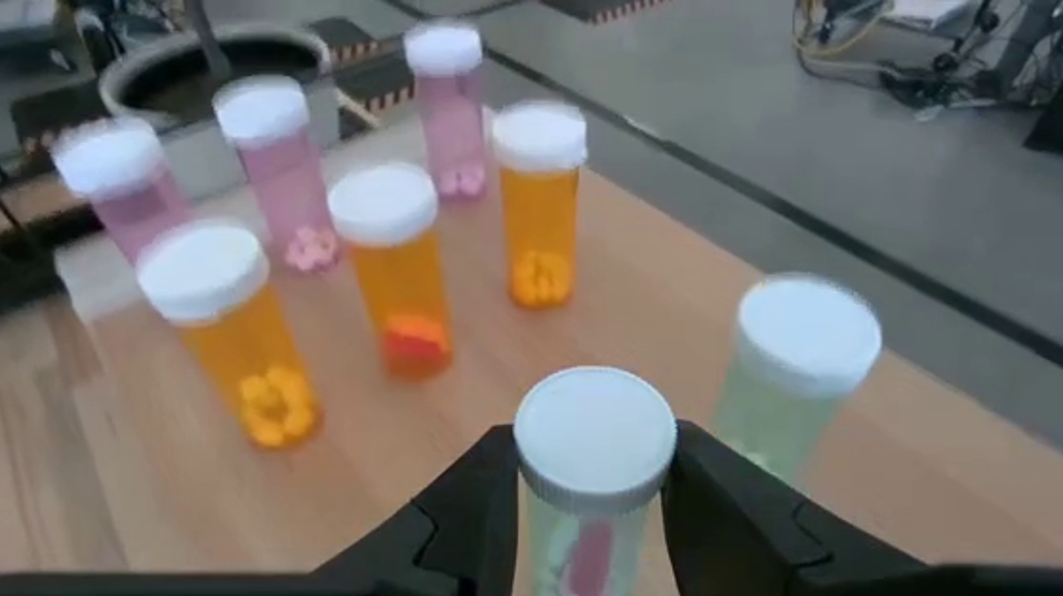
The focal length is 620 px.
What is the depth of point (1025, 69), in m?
2.282
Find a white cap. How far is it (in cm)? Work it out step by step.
Location: (597, 417)
Edge pixels: (517, 440), (675, 440)
Size in the image = 675 - 517 = 158 px
True size ≈ 2.5 cm
Distance from the camera = focal length · true size / size in the image = 620 · 2.5 / 158 = 9.8 cm
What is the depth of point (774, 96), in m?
2.350
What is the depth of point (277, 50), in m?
0.402
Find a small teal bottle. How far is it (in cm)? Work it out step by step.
Location: (808, 336)
Edge pixels: (735, 336), (842, 401)
Size in the image = √((842 - 735)² + (401 - 336)²) = 125 px
True size ≈ 2.5 cm
Distance from the camera = focal length · true size / size in the image = 620 · 2.5 / 125 = 12.4 cm
